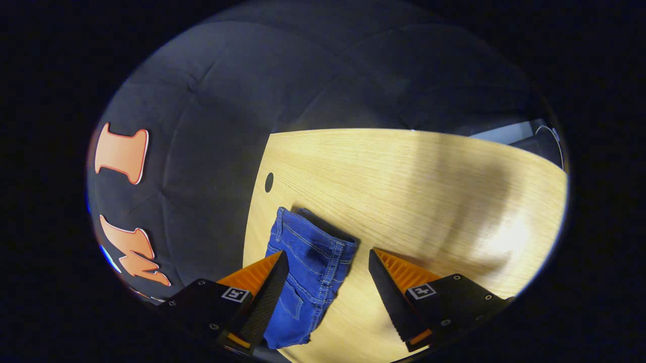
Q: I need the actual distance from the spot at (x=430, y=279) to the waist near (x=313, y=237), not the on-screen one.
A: 13.5 cm
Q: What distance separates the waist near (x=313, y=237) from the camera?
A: 17.9 cm
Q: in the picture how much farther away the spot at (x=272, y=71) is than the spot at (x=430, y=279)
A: 21.2 cm
